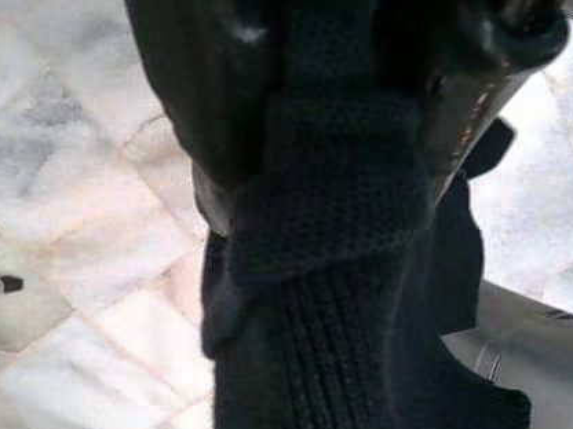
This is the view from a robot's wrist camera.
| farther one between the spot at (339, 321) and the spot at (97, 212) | The spot at (97, 212) |
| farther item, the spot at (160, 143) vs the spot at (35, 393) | The spot at (35, 393) |
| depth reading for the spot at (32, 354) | 38.5 inches |
